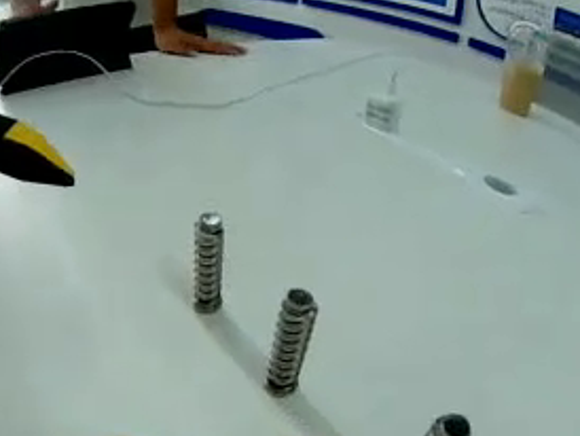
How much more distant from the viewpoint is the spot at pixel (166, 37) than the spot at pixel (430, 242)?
47.5 centimeters.
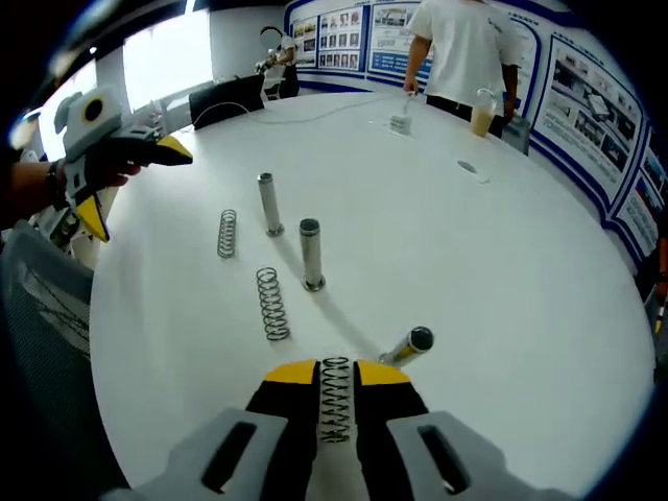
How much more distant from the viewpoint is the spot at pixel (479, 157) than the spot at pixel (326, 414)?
28.6 centimeters.
